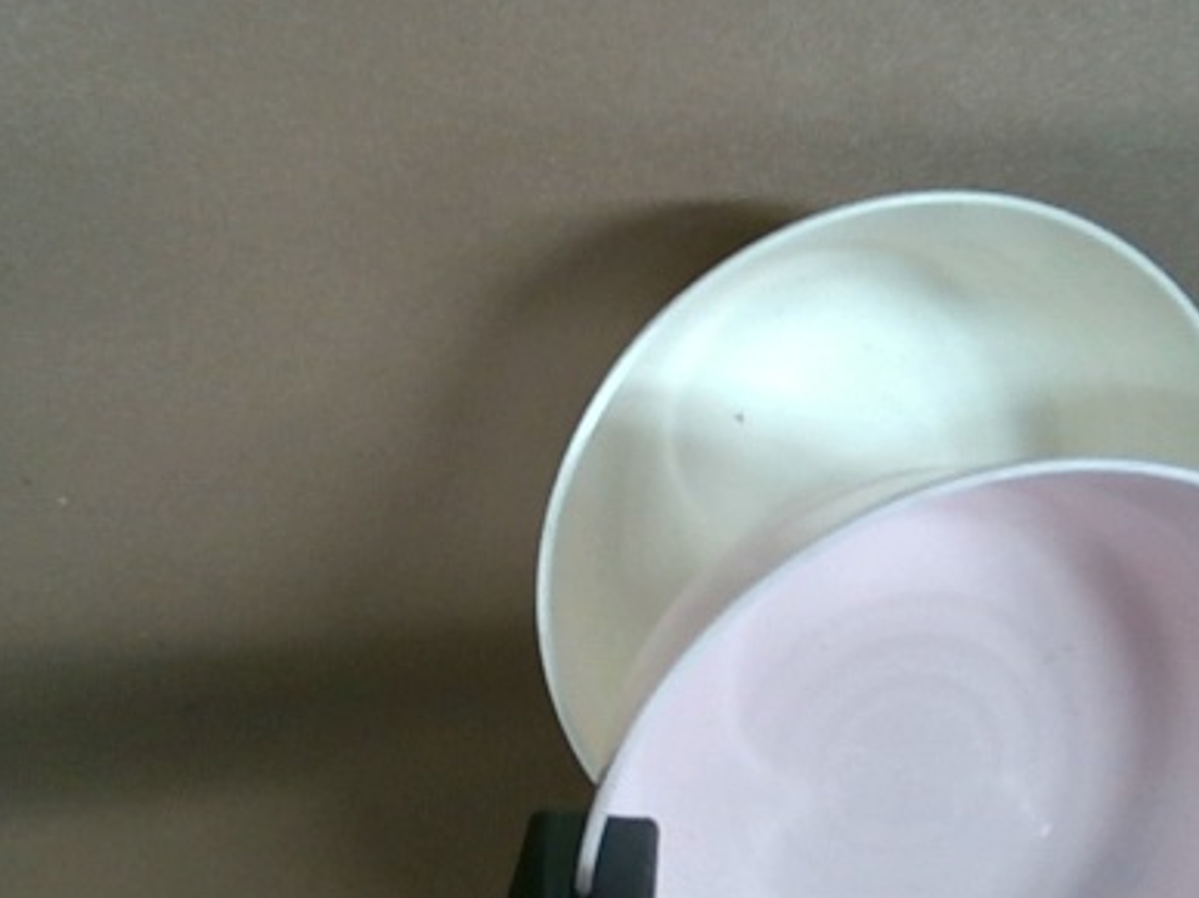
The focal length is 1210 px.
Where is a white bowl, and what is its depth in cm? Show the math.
Pixel: (915, 335)
Edge pixels: (540, 567), (1175, 286)
Apparent span = sqrt((1175 - 540)^2 + (567 - 286)^2) = 694 px
Physical span ≈ 10.7 cm
Distance from the camera = focal length * physical span / apparent span = 1210 * 10.7 / 694 = 18.7 cm
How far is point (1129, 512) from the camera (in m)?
0.166
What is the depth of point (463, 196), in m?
0.197
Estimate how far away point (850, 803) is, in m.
0.187
